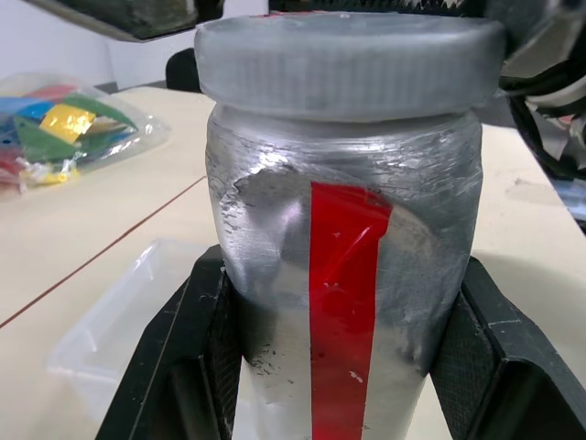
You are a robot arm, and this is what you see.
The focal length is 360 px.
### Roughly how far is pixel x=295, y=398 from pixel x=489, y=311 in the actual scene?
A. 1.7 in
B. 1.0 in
A.

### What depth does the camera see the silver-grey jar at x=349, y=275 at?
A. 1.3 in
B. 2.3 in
B.

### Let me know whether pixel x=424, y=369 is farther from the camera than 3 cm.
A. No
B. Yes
B.

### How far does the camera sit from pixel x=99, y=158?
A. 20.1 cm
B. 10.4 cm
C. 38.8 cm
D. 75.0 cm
C.

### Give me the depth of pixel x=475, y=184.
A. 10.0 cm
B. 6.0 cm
B.

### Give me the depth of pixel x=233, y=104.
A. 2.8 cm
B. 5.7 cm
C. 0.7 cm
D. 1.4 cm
B.

